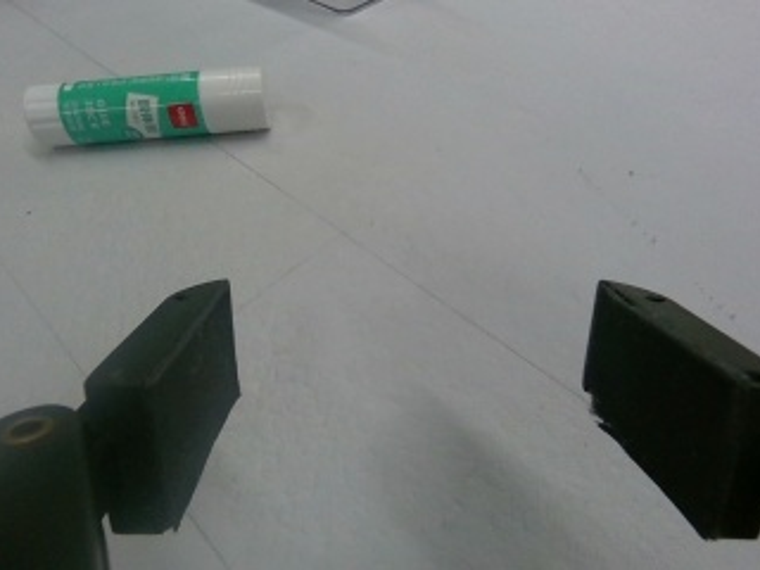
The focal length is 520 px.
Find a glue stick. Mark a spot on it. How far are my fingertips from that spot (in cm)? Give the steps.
Where the fingertips would meet: at (405, 324), depth ≈ 11.2 cm
Glue stick: at (188, 103), depth ≈ 20.5 cm
Ahead = object depth - fingertip depth = 20.5 - 11.2 = 9.3 cm
Right of the fingertips ≈ -7.9 cm
Down from the fingertips ≈ -8.1 cm
Distance = sqrt(ahead^2 + right^2 + down^2) = sqrt(9.3^2 + (-7.9)^2 + (-8.1)^2) = 14.6 cm
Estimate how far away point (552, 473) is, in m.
0.129
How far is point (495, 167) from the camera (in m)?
0.202
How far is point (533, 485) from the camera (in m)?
0.128
